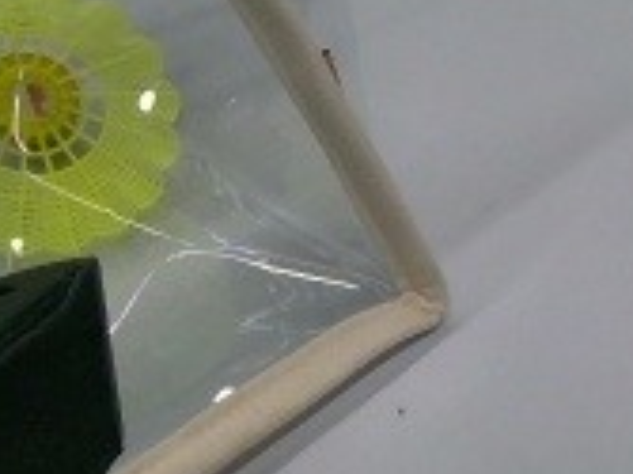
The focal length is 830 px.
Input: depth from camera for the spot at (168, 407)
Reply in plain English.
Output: Looks like 172 millimetres.
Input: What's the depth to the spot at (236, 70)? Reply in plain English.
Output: Around 290 millimetres.
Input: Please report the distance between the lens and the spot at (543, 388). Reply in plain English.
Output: 158 millimetres from the camera.
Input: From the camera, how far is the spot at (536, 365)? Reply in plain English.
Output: The depth is 163 millimetres.
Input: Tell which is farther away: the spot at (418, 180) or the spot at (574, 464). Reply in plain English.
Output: The spot at (418, 180), it's more distant.
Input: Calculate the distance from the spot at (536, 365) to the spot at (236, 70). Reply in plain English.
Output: roughly 167 millimetres
